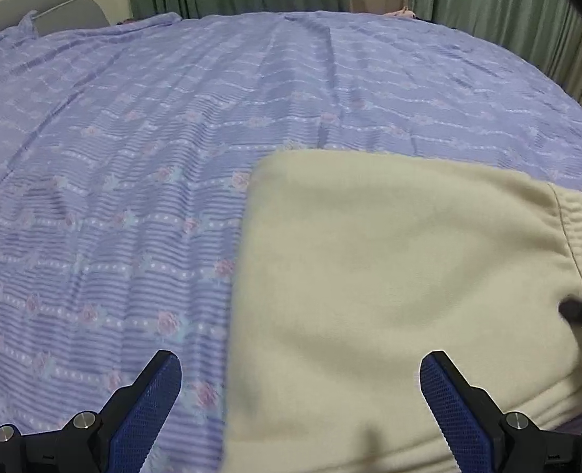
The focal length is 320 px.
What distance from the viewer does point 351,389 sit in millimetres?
155

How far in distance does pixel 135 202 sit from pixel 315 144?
0.199 m

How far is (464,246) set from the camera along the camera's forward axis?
0.662 ft

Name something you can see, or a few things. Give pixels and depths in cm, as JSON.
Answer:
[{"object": "folded cream pants", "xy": [387, 288], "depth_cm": 19.0}, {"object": "bed", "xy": [94, 171], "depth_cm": 33.2}]

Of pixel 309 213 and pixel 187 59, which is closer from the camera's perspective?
pixel 309 213

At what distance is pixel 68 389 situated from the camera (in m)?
0.183

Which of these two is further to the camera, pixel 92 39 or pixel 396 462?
pixel 92 39

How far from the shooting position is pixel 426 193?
0.739ft

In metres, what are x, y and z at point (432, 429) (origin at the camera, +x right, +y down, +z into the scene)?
(0.075, 0.101, 0.135)

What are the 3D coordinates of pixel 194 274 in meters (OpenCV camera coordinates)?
(-0.076, 0.029, 0.243)

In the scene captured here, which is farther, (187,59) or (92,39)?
(92,39)

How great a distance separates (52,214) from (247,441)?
32.6 cm

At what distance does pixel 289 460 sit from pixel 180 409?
84mm

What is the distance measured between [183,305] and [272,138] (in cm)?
21.0

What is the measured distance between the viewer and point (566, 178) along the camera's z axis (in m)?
0.340

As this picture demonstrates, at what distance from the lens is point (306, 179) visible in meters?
0.245

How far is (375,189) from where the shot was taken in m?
0.233

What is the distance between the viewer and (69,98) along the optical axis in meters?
0.503
